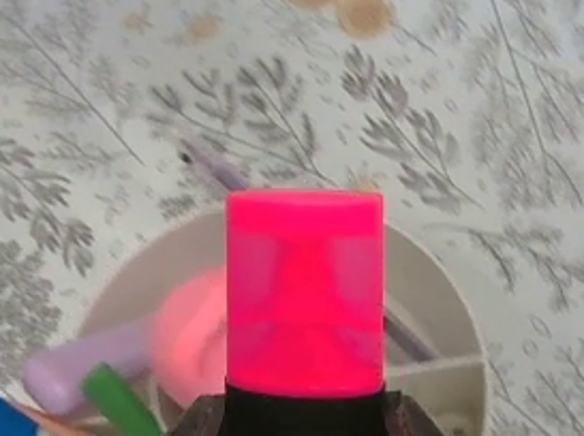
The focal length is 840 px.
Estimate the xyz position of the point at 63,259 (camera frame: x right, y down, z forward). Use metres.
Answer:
(-0.114, 0.021, 0.424)

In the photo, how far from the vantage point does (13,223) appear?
17.32 inches

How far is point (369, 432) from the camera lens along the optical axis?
0.136m

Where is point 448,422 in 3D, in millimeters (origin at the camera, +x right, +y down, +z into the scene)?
(53, 69, 278)

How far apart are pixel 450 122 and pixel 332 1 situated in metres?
0.101

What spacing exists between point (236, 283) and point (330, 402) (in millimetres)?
24

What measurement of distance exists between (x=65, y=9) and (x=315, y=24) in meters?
0.148

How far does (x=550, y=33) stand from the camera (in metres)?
0.434

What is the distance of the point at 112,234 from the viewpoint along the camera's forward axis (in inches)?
16.79

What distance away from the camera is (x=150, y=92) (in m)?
0.462

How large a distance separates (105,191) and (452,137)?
177 millimetres

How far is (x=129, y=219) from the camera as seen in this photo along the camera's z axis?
429mm

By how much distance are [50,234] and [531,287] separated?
0.239 meters

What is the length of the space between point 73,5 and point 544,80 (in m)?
0.268

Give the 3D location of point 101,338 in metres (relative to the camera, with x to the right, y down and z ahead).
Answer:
(-0.065, 0.042, 0.287)

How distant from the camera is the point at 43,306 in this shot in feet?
1.359

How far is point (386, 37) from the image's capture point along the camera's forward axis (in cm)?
45.1

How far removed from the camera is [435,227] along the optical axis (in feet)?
1.299
